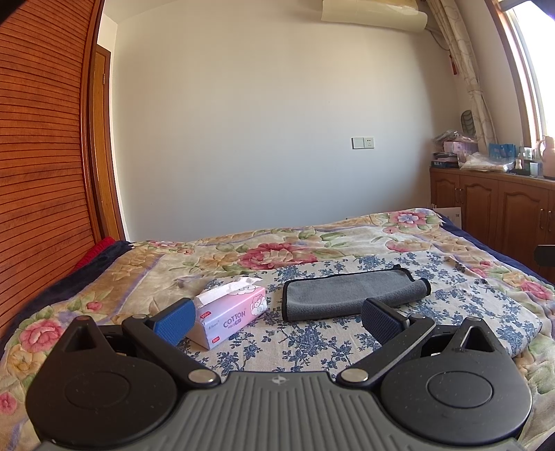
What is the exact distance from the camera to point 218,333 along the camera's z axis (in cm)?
40.4

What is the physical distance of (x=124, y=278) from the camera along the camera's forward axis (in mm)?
698

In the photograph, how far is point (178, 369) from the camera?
62mm

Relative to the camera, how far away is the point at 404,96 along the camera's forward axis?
1656 mm

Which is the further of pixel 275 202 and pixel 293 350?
pixel 275 202

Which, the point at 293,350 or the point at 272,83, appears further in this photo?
the point at 272,83

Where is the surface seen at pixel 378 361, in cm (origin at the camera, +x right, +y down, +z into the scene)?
(2.7, 3.4, 6.2)

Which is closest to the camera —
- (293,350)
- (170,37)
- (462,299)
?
(293,350)

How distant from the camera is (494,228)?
1156mm

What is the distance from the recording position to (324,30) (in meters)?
1.496

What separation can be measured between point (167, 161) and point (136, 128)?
0.410 m

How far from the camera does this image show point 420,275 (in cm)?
56.8

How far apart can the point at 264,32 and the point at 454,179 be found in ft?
5.861

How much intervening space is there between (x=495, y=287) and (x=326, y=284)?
41.2 cm

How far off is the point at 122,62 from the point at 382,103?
2.181 meters

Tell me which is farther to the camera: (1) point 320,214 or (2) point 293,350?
(1) point 320,214

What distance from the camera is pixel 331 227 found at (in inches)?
43.88

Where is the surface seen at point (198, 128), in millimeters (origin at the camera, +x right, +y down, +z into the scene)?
(-593, -817, 1704)

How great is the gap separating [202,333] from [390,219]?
99.2 cm

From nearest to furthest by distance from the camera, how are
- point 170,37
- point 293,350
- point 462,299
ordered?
1. point 293,350
2. point 462,299
3. point 170,37

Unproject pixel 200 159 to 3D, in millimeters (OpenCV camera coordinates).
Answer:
(-584, -592, 1770)

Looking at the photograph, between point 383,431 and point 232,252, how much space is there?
3.181ft

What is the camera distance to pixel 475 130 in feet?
4.515
